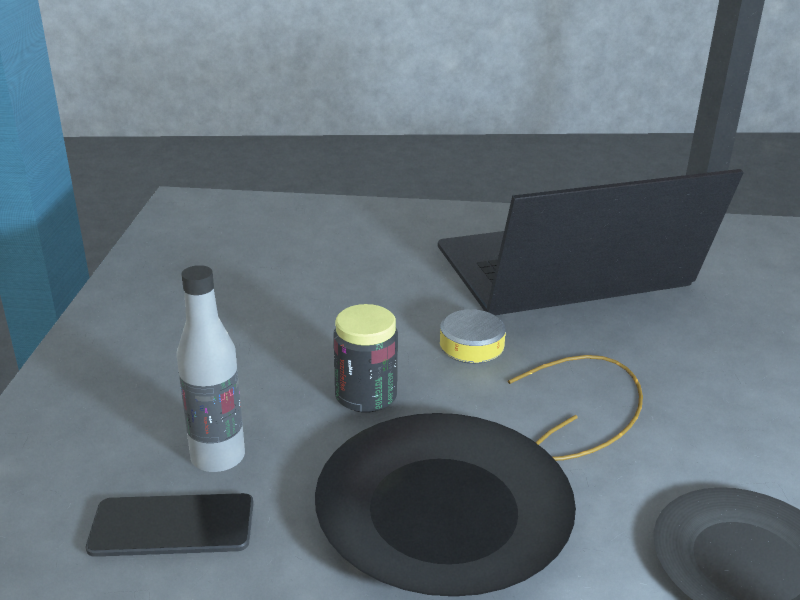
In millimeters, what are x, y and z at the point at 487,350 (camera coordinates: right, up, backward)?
(111, -64, -1156)

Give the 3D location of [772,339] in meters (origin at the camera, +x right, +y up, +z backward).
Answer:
(0.504, -0.053, -1.228)

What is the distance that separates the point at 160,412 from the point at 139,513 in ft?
0.577

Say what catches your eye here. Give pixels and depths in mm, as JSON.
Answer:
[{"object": "phone", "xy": [171, 525], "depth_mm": 905}]

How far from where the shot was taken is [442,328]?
1178 millimetres

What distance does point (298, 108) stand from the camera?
13.995ft

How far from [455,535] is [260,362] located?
38.1 centimetres

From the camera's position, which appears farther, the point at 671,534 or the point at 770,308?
the point at 770,308

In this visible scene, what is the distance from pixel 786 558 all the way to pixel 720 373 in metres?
0.317

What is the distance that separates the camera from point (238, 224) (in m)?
1.502

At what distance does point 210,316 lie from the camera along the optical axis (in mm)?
905

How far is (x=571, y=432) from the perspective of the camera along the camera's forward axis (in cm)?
105.2

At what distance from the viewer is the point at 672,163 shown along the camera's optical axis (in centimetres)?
410.3

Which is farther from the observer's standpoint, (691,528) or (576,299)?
(576,299)

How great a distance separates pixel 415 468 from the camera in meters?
0.989

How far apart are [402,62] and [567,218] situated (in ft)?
10.424

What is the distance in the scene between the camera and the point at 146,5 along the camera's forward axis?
156.95 inches

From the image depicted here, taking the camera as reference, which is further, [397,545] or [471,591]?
[397,545]
